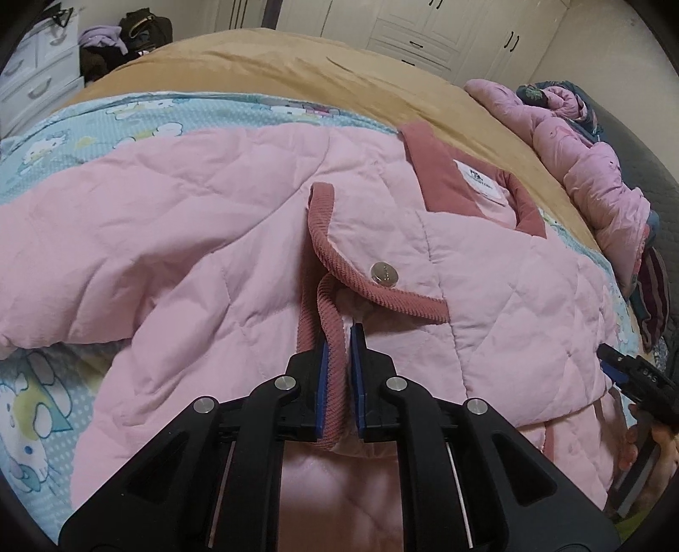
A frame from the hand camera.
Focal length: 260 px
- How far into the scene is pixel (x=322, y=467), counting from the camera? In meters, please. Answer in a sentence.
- The distance from the camera to pixel (x=322, y=467) is 0.093 m.
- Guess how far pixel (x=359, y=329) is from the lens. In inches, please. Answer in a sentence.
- Seen from the camera, pixel (x=359, y=329) lies at a depth of 4.1 in.
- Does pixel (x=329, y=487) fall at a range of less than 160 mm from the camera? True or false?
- True
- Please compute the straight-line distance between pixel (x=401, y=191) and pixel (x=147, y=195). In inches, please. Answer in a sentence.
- A string stretched from pixel (x=401, y=191) to pixel (x=147, y=195) would measure 7.5 in.
